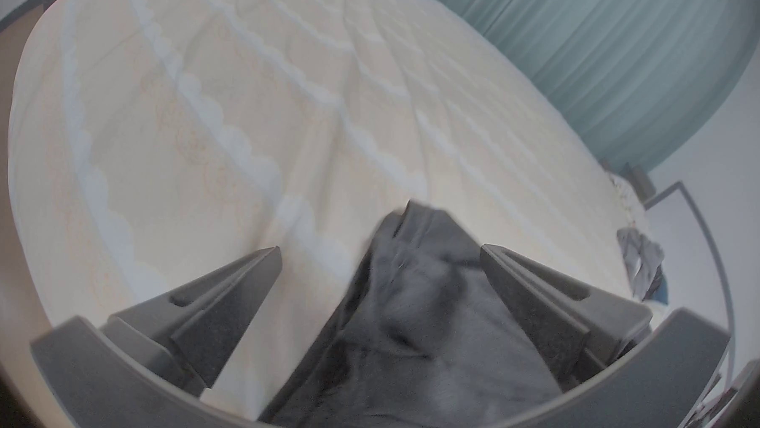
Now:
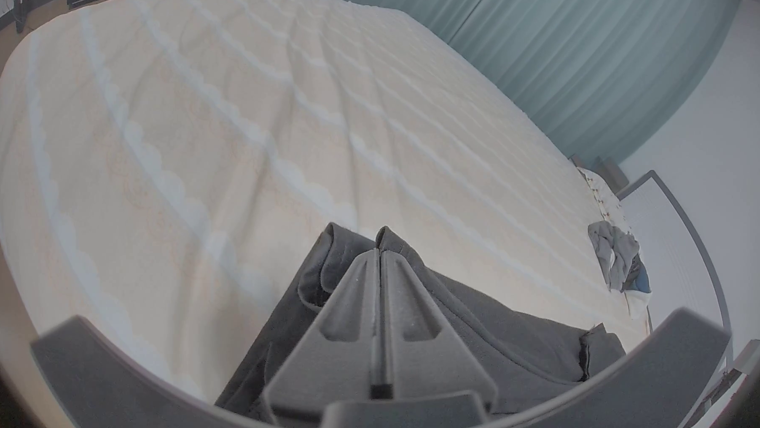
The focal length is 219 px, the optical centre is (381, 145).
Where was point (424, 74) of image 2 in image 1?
[468, 62]
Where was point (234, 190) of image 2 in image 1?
[307, 151]
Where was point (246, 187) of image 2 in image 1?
[320, 149]
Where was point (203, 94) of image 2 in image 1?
[266, 54]
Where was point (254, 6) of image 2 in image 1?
out of view
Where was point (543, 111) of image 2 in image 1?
[576, 112]
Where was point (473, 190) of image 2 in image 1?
[523, 177]
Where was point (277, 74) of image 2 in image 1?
[338, 45]
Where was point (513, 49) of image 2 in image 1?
[548, 46]
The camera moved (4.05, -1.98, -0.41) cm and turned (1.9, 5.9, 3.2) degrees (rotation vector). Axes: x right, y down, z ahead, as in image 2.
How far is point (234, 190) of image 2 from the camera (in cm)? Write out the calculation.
Same point in image 1: (307, 151)
Lens distortion: too large to triangulate
Estimated depth ≈ 12.8 cm
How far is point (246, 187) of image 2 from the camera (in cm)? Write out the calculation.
Same point in image 1: (320, 149)
Lens distortion: too large to triangulate
Estimated depth ≈ 13.4 cm
